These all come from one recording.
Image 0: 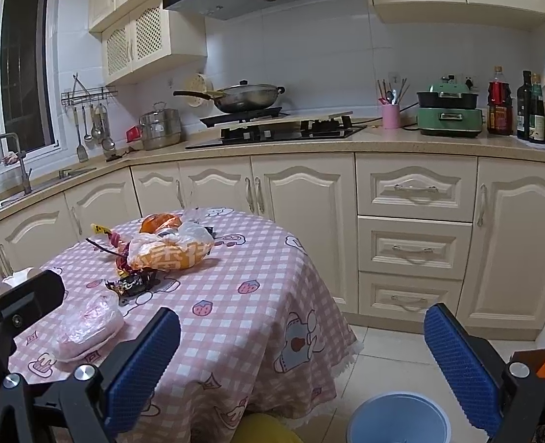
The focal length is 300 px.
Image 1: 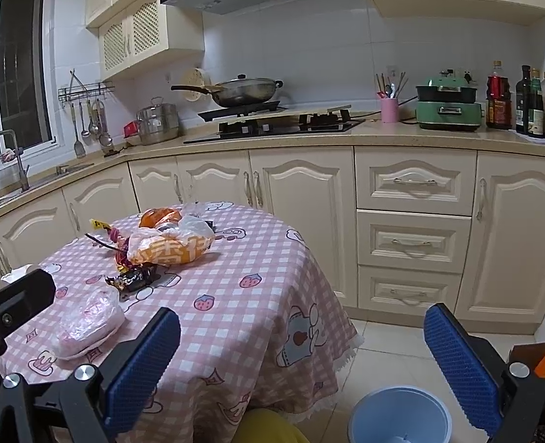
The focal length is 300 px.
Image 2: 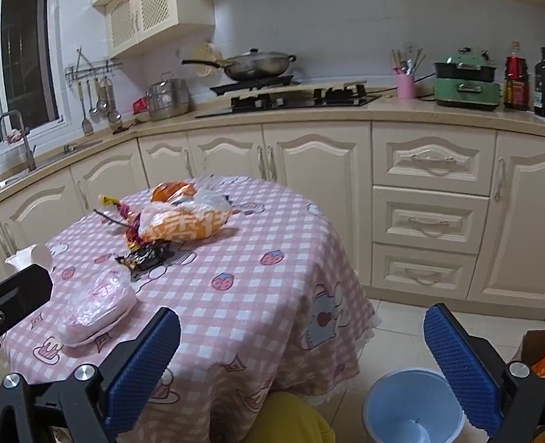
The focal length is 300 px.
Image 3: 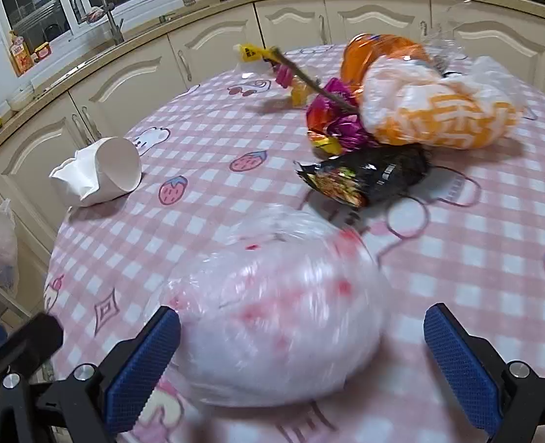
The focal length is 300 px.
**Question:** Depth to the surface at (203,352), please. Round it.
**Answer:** 10 cm

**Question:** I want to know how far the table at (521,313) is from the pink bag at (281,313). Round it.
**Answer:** 11 cm

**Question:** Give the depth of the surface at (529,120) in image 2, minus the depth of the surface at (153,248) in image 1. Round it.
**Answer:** 25 cm

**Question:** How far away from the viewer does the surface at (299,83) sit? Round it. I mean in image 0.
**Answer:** 147 cm

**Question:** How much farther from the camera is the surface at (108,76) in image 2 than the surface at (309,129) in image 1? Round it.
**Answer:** 56 cm

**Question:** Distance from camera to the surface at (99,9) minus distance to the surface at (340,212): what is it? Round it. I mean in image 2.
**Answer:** 39 cm

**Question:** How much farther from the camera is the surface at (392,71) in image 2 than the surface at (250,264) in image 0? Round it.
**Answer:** 78 cm

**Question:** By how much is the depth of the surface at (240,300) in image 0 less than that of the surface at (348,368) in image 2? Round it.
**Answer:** 7 cm

